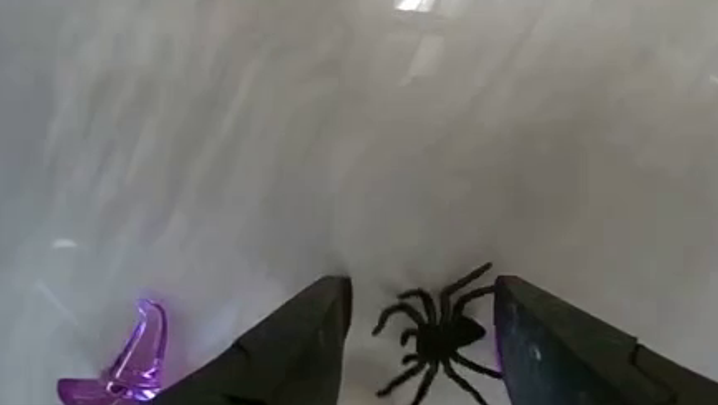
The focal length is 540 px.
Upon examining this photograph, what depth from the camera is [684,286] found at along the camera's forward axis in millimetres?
102

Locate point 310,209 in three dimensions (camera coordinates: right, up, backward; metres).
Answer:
(-0.008, -0.001, -0.087)

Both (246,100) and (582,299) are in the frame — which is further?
(582,299)

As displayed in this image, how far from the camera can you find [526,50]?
0.262 ft

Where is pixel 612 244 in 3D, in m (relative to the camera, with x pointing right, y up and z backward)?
(0.046, -0.008, -0.096)

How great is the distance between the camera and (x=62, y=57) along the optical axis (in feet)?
0.241

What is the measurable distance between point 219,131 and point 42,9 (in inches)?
1.08

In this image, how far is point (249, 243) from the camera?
0.088 m

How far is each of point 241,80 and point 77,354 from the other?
0.176ft

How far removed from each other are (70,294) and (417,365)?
0.062m

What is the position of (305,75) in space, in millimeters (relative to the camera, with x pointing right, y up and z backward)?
(-8, 18, -78)

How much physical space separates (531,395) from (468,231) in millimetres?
28

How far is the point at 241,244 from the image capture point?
0.289 ft

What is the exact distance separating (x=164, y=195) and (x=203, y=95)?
0.056 feet

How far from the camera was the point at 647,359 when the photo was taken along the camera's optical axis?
0.069 m

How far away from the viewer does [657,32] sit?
3.18 inches

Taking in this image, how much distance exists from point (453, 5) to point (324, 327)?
5.1 cm

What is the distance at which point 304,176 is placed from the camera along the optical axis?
0.084m

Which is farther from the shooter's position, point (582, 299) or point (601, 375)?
point (582, 299)

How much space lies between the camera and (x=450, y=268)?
0.309 feet

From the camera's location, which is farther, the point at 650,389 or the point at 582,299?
the point at 582,299
